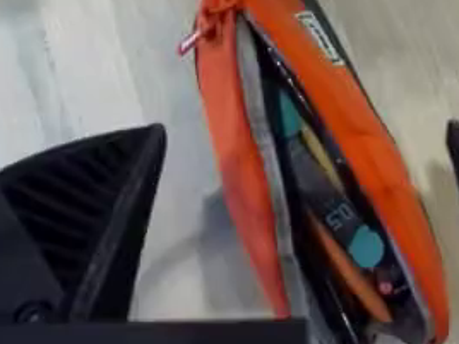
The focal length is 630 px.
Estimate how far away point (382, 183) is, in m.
0.287
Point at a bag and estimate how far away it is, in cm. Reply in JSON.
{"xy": [322, 204], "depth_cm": 34.5}
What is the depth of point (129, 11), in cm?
40.4
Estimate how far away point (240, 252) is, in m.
0.380
